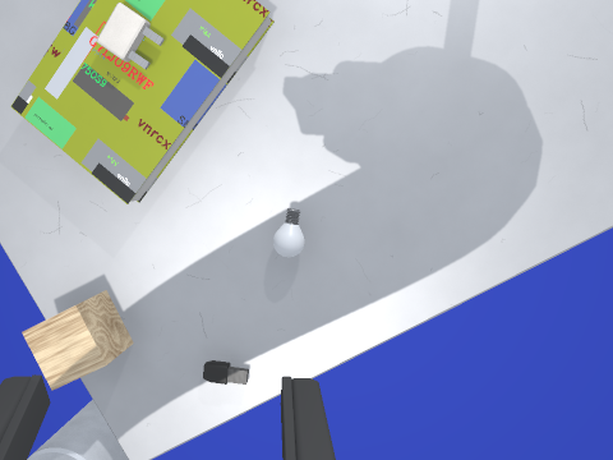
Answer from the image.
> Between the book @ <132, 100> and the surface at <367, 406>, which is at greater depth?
the surface at <367, 406>
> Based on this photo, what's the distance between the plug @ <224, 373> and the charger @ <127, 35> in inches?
11.7 inches
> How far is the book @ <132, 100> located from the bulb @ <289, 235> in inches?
6.8 inches
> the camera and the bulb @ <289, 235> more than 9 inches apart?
yes
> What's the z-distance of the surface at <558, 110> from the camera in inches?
16.5 inches
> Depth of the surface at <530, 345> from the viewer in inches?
50.3 inches
